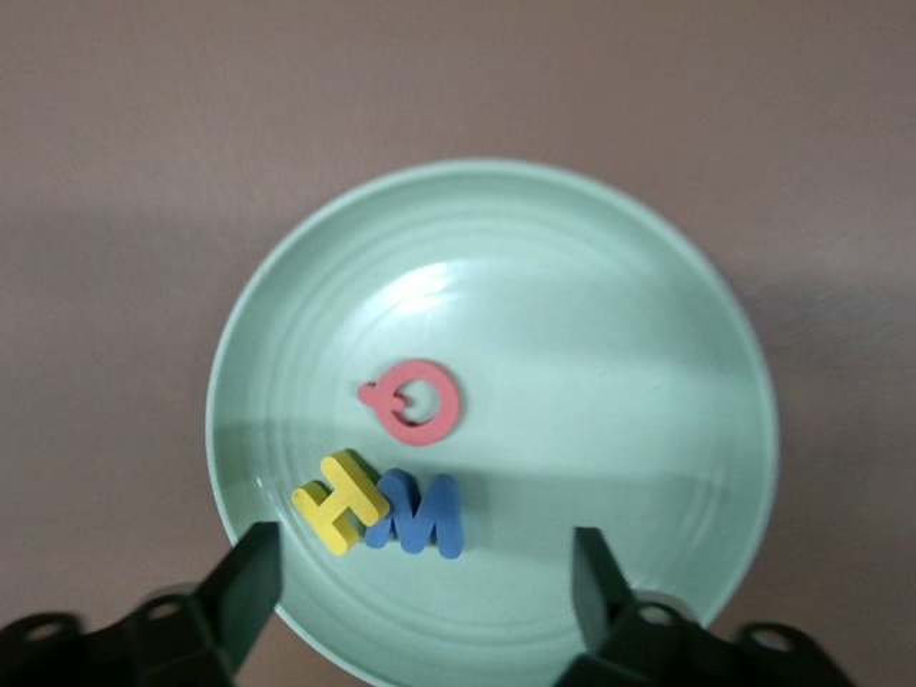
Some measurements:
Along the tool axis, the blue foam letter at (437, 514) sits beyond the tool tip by 50 mm.
